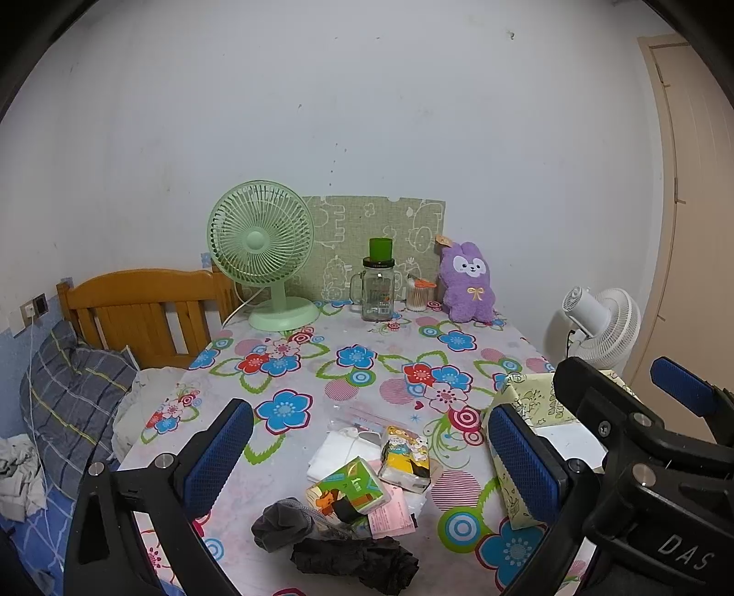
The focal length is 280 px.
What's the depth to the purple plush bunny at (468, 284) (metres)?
about 0.646 m
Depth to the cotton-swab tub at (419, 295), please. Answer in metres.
about 0.699 m
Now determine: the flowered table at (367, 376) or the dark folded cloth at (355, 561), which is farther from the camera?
the flowered table
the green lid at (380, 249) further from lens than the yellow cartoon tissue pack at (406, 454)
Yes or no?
yes
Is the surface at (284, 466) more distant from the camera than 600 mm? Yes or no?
no
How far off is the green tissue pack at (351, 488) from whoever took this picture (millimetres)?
about 223 mm
